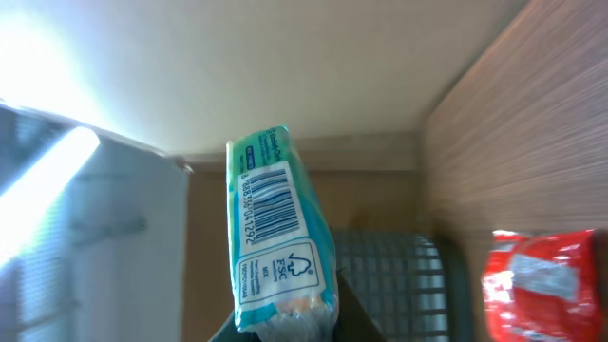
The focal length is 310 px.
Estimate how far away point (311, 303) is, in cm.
6.1
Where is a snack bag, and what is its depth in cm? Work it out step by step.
Position in the image: (279, 236)
Endpoints: (229, 238), (328, 231)
Span in pixels = sqrt((328 - 229)**2 + (238 - 231)**2) = 99 px
Real span ~ 2.5 cm
Depth = focal length * real span / span in pixels = 310 * 2.5 / 99 = 7.8 cm
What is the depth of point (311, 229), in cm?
7.3
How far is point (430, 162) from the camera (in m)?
0.698
